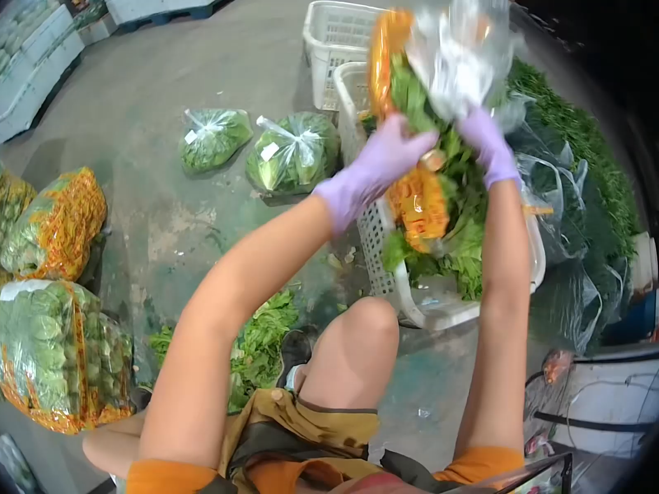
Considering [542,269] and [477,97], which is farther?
[542,269]

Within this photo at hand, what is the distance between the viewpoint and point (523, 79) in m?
0.705

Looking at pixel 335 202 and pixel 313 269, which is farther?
pixel 313 269

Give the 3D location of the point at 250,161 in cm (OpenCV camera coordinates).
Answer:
(-27.0, -29.7, 81.1)

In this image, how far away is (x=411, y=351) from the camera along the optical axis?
2.533ft

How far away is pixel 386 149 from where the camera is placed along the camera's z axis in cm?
23.8

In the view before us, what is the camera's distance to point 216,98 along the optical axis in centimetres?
91.4

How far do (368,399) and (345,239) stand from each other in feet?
1.803

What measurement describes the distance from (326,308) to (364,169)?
2.062 feet

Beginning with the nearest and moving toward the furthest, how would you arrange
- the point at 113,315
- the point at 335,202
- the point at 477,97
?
the point at 335,202 → the point at 477,97 → the point at 113,315

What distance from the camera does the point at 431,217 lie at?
382 mm

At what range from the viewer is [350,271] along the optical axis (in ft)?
2.738

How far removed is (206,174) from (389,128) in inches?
31.68

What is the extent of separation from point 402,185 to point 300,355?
537 millimetres

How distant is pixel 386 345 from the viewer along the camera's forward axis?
0.381m

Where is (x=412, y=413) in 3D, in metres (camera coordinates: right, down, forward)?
(0.317, 0.611, 0.746)

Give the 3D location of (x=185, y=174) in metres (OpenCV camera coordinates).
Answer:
(-0.551, -0.279, 0.827)

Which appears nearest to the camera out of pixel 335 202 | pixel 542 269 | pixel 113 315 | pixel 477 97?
pixel 335 202

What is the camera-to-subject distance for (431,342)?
2.538 feet

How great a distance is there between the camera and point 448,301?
563mm

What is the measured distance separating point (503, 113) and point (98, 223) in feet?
4.147

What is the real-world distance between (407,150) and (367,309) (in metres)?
0.257

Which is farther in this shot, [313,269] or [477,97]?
[313,269]
